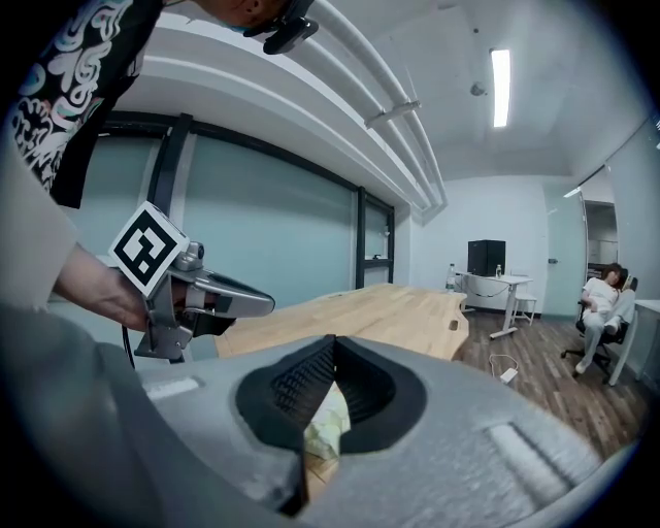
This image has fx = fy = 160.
[request] Give the depth of the surface at (378, 290) relative to the camera.
[reply] 118.8 cm.
[request] depth check: the surface at (193, 201) vs the surface at (368, 140), which is farther
[reply] The surface at (368, 140).
[request] Tell which is farther away: the surface at (318, 305) or the surface at (278, 182).
[reply] The surface at (278, 182).
[request] I'd like the distance from the camera to the surface at (314, 194).
[reply] 133.9 cm.
